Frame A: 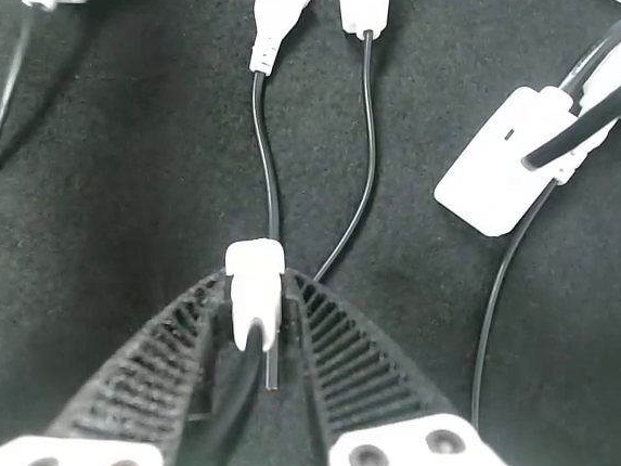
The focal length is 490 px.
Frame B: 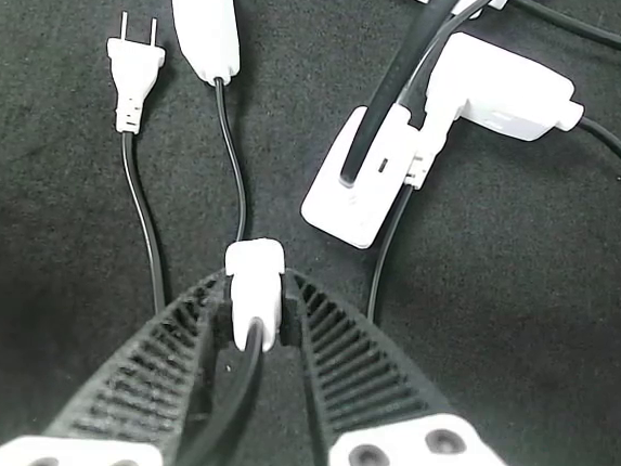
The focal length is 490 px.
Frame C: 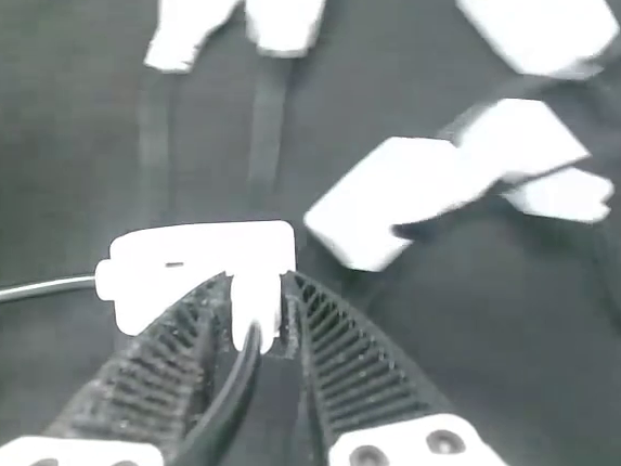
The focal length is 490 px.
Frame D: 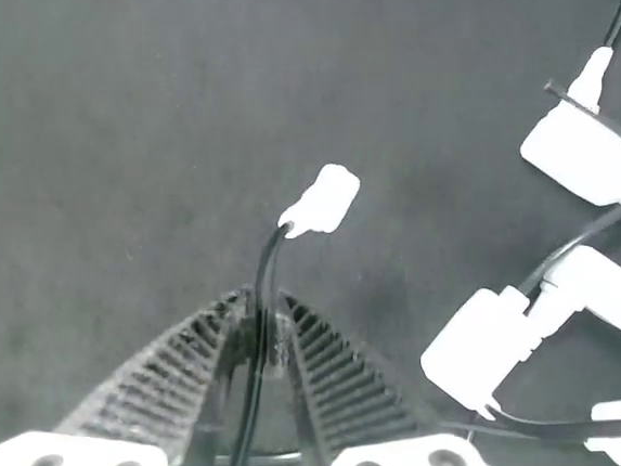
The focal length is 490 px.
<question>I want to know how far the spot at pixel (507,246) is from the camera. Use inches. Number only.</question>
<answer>9.7</answer>
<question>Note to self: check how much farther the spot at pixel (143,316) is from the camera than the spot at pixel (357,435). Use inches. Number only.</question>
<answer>6.9</answer>
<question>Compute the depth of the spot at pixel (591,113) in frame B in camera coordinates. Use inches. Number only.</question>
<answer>8.1</answer>
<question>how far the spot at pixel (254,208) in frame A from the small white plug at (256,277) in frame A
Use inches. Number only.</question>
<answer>2.9</answer>
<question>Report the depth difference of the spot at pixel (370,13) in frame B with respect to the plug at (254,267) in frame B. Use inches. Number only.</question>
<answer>3.6</answer>
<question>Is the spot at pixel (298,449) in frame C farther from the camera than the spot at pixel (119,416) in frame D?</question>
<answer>yes</answer>
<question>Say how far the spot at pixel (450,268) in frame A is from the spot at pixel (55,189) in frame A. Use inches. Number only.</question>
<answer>6.4</answer>
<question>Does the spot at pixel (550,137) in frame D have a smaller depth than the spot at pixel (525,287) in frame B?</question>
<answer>no</answer>
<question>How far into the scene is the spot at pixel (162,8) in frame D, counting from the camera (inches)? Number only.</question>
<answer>10.4</answer>
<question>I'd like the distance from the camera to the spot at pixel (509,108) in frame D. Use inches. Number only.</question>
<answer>9.8</answer>
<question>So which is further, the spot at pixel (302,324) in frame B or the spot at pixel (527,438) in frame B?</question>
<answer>spot at pixel (527,438) in frame B</answer>
